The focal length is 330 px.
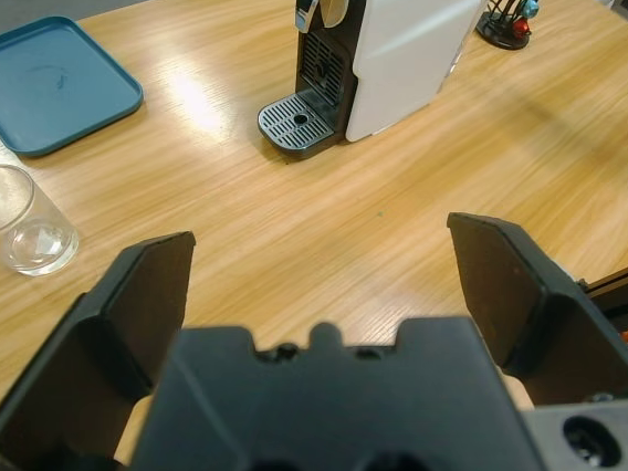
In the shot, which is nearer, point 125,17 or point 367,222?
point 367,222

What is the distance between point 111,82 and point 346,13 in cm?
33.0

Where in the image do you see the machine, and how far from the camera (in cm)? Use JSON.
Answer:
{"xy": [397, 37], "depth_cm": 34.9}

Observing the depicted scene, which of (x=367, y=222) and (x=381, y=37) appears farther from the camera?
(x=367, y=222)

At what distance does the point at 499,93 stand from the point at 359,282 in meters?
0.430

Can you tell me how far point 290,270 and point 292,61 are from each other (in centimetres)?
35.3

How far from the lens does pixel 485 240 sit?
97 mm

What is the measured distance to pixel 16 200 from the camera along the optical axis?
29.2 centimetres

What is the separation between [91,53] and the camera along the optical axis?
0.475m

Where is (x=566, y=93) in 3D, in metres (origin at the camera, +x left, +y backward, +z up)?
(-0.442, -0.581, 0.248)

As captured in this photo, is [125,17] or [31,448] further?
[125,17]

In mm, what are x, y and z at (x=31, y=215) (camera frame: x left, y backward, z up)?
(239, -278, 17)

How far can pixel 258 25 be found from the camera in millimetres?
560

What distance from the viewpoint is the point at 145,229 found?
0.359m

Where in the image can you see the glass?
(4, 222)

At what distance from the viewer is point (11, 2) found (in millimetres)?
1705

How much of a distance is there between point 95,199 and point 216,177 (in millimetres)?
132

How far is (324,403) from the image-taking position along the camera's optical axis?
0.150ft

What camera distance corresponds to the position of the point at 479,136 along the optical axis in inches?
19.64
